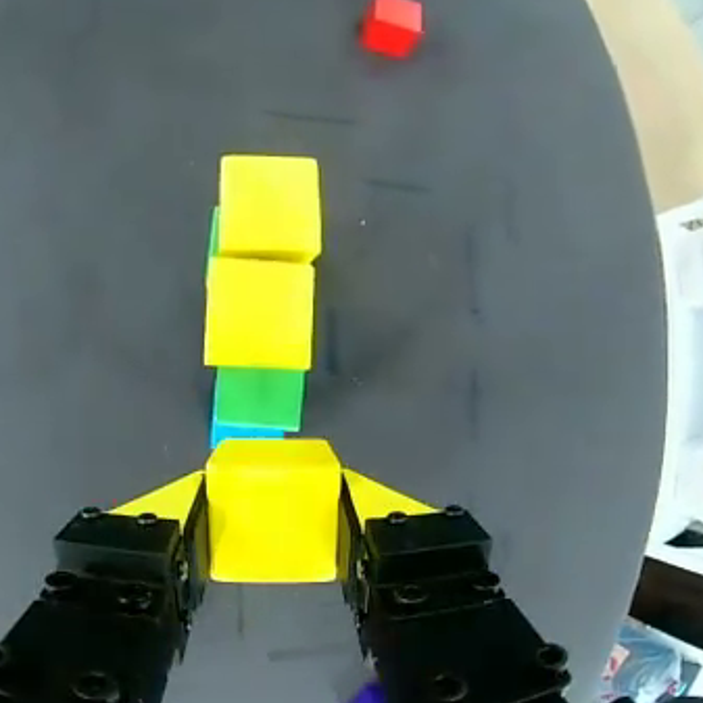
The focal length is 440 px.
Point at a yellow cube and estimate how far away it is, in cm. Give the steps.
Position in the image: (268, 195)
Edges: (220, 208), (320, 208)
Size in pixels = 320 - 220 = 100 px
Real size ≈ 3.0 cm
Depth = focal length · real size / size in pixels = 440 · 3.0 / 100 = 13.2 cm
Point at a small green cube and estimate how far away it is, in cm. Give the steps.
Position in the image: (259, 399)
Edges: (214, 394), (302, 401)
Size in pixels = √((302 - 214)² + (401 - 394)²) = 88 px
Real size ≈ 3.0 cm
Depth = focal length · real size / size in pixels = 440 · 3.0 / 88 = 15.0 cm
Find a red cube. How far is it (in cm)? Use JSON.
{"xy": [393, 23], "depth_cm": 21.5}
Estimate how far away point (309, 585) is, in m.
0.205
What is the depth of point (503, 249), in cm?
23.9
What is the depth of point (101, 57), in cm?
21.3
